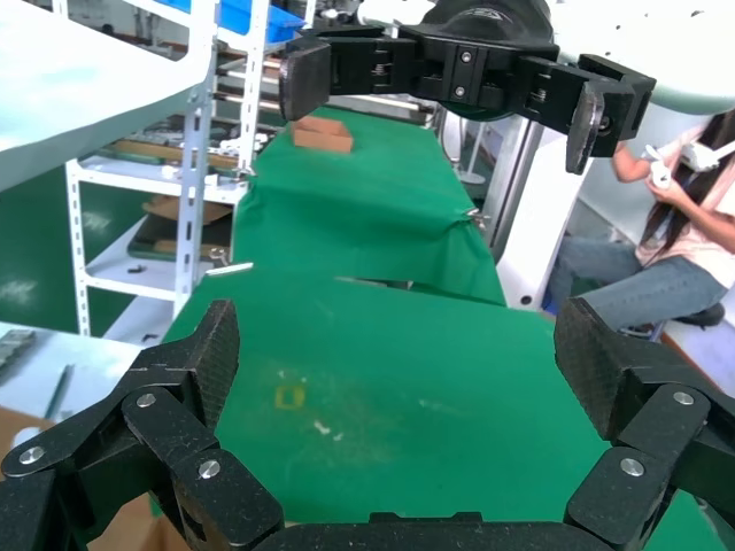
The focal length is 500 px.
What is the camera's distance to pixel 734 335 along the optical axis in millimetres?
2229

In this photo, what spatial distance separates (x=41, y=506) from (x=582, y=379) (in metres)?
0.129

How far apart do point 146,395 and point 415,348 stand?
54.1 centimetres

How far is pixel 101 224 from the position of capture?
7.262 ft

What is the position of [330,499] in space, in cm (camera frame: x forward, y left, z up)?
(43.4, 3.3, -19.7)

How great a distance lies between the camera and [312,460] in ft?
1.523

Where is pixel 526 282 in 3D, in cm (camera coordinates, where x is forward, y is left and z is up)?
(193.1, -61.1, -3.0)

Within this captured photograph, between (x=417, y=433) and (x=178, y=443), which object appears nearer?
(x=178, y=443)

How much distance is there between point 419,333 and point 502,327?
0.425 ft

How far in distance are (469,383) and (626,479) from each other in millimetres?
529

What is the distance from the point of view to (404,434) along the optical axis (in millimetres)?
512

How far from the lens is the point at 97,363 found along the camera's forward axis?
649 mm

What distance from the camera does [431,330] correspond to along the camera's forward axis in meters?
0.671

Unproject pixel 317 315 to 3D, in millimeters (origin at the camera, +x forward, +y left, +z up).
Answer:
(652, 65, -52)

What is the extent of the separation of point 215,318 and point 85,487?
2.19 inches

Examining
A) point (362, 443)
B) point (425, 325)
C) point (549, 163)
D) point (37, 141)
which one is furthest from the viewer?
point (549, 163)

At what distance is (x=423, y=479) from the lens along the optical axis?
18.47 inches

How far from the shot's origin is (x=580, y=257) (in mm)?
1888

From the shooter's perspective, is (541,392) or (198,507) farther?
(541,392)

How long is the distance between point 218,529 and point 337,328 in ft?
1.853

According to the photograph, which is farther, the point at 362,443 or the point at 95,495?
the point at 362,443

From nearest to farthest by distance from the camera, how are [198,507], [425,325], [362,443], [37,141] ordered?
[198,507] → [37,141] → [362,443] → [425,325]

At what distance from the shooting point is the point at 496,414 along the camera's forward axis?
560 mm
